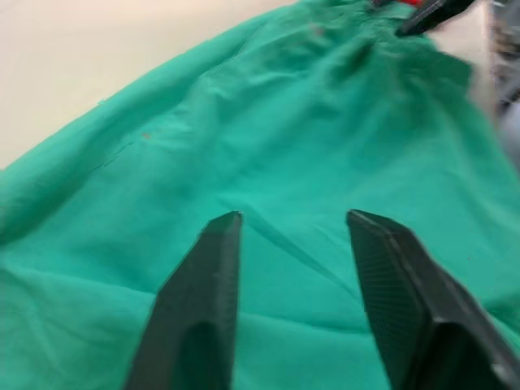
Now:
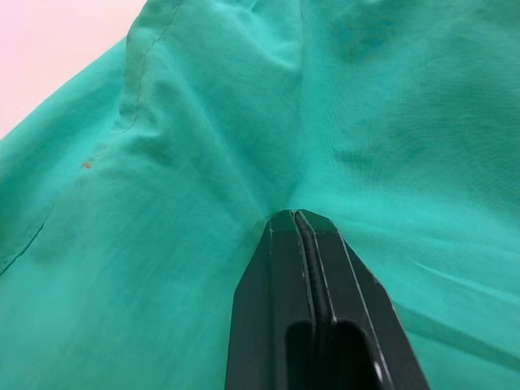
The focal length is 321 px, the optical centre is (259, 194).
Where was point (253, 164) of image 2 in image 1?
[202, 178]
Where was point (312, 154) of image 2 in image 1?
[237, 176]
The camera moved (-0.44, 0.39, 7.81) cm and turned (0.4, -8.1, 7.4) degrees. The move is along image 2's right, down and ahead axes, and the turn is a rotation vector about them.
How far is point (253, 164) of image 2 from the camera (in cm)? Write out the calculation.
Match in image 1: (202, 178)
Lens distortion: small
Corrected for the turn = (202, 178) rotated by (-0.4, 8.1, -7.4) degrees = (246, 185)
Shift in y = 185 - 164 = 21 px
Pixels from centre = 185 - 194 = -9 px
Depth = (focal length * move down - pixels from centre * move ahead) / shift = (321 * 0.39 - (-9) * 7.81) / 21 = (125.19 - (-70.29)) / 21 = 195.48 / 21 = 9.3 cm
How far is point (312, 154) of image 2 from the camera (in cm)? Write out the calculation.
Match in image 1: (237, 176)
Lens distortion: small
Corrected for the turn = (237, 176) rotated by (-0.4, 8.1, -7.4) degrees = (280, 178)
Shift in x = 280 - 312 = -32 px
Pixels from centre = 280 - 259 = 21 px
Depth = (focal length * move right - pixels from centre * move ahead) / shift = (321 * (-0.44) - 21 * 7.81) / (-32) = (-141.24 - 164.01) / (-32) = -305.25 / (-32) = 9.5 cm
